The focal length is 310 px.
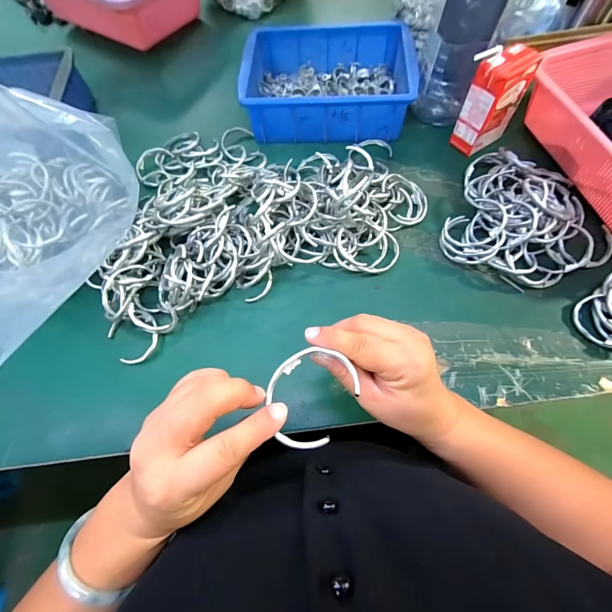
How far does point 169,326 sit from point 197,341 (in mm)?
35

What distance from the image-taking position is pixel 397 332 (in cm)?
21.8

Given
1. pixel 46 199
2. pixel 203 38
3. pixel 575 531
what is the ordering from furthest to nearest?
pixel 203 38 > pixel 46 199 > pixel 575 531

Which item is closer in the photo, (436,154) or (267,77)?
(436,154)

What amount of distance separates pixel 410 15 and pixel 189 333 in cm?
55.8

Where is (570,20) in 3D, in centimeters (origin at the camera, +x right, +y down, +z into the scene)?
(40.1, -43.3, 47.4)

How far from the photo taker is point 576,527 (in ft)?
0.693

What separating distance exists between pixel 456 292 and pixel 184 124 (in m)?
0.524

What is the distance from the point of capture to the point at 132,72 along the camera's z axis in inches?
22.59

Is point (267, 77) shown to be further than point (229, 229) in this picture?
Yes

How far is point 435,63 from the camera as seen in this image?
1.392ft

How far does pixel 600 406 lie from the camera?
0.971m

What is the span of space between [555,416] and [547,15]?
102.6cm

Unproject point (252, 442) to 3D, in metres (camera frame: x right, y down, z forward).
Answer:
(-0.030, 0.076, 0.175)

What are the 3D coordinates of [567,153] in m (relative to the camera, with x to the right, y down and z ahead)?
(0.337, -0.196, 0.403)

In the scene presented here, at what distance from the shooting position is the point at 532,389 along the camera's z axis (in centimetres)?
32.3

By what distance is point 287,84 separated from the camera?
520 mm

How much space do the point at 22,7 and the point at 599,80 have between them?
1.098m

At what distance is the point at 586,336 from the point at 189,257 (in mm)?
452

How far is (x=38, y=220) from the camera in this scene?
14.50 inches

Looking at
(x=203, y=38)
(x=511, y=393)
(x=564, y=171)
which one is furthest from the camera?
(x=203, y=38)

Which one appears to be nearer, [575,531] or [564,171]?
[575,531]

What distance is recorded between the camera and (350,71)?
50.5cm
